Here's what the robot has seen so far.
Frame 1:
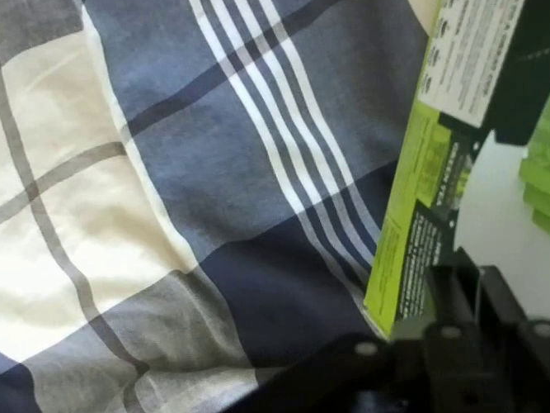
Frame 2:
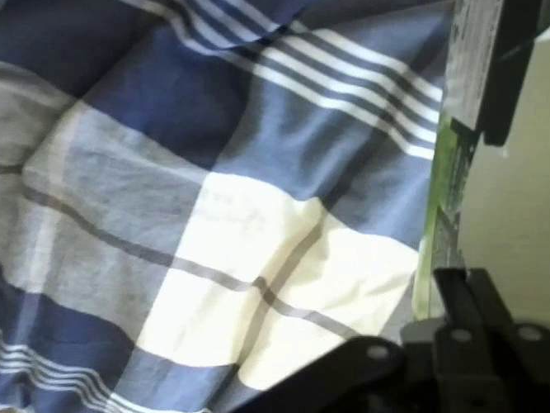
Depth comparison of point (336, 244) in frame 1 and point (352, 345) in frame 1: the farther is point (336, 244) in frame 1.
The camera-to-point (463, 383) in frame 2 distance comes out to 98 mm.
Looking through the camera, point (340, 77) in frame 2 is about 314 mm away.
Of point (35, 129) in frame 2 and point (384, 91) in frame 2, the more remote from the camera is point (35, 129) in frame 2.
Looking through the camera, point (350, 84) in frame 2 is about 315 mm away.
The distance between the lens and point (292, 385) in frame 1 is 108 mm.
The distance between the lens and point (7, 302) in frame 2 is 444 mm.
